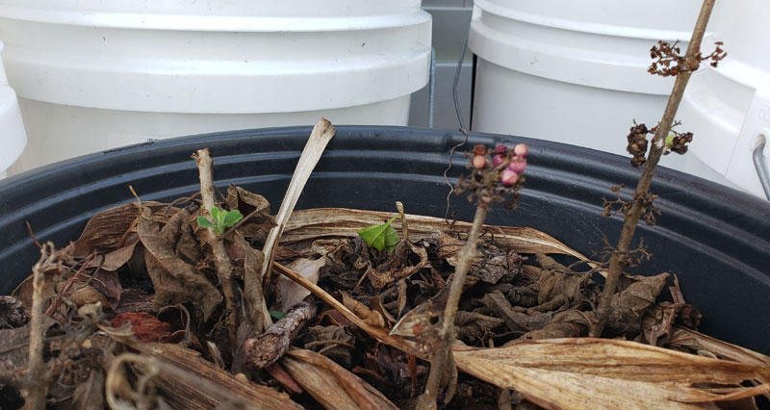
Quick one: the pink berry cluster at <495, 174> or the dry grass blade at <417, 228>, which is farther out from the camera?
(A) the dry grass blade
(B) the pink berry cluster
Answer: (A)
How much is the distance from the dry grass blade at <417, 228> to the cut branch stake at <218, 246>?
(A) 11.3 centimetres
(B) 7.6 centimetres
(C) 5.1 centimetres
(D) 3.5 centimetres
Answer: (A)
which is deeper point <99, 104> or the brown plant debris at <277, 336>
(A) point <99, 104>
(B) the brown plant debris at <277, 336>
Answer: (A)
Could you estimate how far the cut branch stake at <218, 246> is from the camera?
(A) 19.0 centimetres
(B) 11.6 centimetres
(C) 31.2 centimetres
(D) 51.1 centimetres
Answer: (C)
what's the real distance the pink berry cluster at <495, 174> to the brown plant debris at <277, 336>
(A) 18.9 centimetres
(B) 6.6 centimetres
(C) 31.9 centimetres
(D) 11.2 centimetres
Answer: (D)
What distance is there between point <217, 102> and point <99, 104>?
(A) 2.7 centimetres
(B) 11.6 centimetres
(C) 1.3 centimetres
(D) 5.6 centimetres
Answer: (D)
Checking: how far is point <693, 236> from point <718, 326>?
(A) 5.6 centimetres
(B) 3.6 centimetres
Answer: (B)
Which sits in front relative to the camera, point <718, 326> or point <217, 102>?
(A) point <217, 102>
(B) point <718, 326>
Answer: (B)
